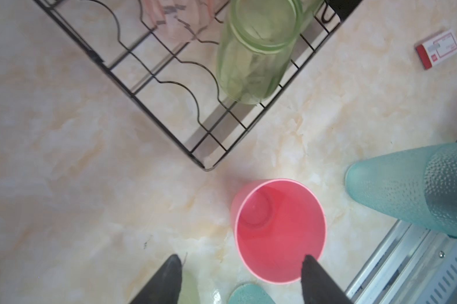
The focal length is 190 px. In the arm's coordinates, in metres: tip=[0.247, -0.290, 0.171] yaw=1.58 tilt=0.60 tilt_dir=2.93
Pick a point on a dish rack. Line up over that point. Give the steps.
Dish rack: pixel (163, 71)
Spot straight below the gripper: (218, 213)
Error right in the picture ~ -0.074 m
Error up in the picture ~ 0.172 m
Picture right, in the arm's axes = (cos(yaw), sin(yaw)) = (cos(1.58), sin(1.58)) = (-0.009, 1.000)
Picture up, in the arm's axes = (-sin(yaw), cos(yaw)) = (-1.000, -0.009)
Move = error right * picture right + error up * picture up = -0.074 * (-0.009, 1.000) + 0.172 * (-1.000, -0.009) = (-0.171, -0.076) m
Goal = tip + move = (0.247, -0.290) + (-0.171, -0.076) = (0.076, -0.366) m
Distance to move = sqrt((-0.171)**2 + (-0.076)**2) = 0.187 m
Already lined up (within 0.02 m)? 0.187 >= 0.02, so no
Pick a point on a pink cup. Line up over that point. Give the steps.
Pink cup: pixel (277, 212)
Spot straight below the gripper: (218, 213)
Error right in the picture ~ 0.074 m
Error up in the picture ~ 0.001 m
Picture right, in the arm's axes = (cos(yaw), sin(yaw)) = (cos(1.58), sin(1.58)) = (-0.009, 1.000)
Picture up, in the arm's axes = (-sin(yaw), cos(yaw)) = (-1.000, -0.009)
Move = error right * picture right + error up * picture up = 0.074 * (-0.009, 1.000) + 0.001 * (-1.000, -0.009) = (-0.002, 0.074) m
Goal = tip + move = (0.247, -0.290) + (-0.002, 0.074) = (0.245, -0.216) m
Distance to move = sqrt((-0.002)**2 + 0.074**2) = 0.074 m
Already lined up (within 0.02 m)? 0.074 >= 0.02, so no
